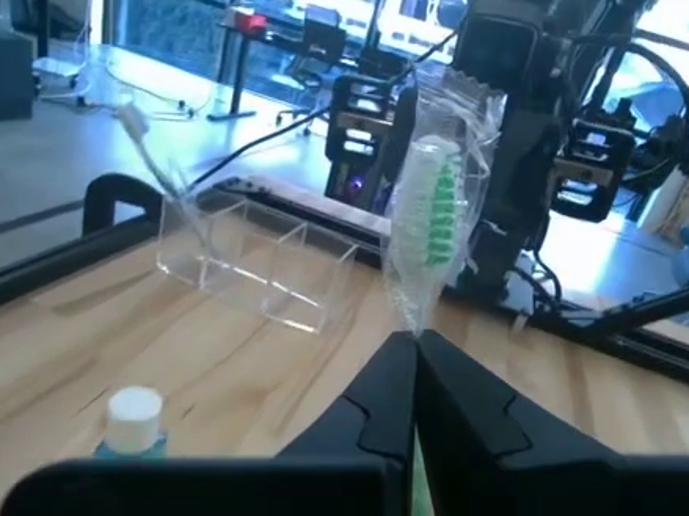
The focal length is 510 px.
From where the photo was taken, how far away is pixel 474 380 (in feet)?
0.26

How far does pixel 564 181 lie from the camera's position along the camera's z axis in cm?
31.6

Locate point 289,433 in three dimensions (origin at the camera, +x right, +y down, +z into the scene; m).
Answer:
(-0.038, 0.125, 0.363)

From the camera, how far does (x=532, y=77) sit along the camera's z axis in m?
0.31

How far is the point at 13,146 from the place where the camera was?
9.337 ft

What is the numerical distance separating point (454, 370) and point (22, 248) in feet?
7.48

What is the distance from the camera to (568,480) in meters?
0.04

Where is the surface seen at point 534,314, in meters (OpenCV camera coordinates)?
(0.229, 0.068, 0.600)

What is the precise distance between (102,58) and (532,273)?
15.735ft

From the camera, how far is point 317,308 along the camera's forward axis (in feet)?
1.72

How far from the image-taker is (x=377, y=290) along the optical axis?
588 millimetres

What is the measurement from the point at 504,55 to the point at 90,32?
5069mm

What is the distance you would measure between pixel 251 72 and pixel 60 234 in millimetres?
2815

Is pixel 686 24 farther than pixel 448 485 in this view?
Yes

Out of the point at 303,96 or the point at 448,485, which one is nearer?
the point at 448,485

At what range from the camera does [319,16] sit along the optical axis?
3.71 metres

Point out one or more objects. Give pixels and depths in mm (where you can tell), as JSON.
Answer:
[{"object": "clear tumbler", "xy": [250, 259]}, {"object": "wrapped green toothbrush", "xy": [430, 204], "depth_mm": 109}]

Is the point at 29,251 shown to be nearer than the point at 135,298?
No
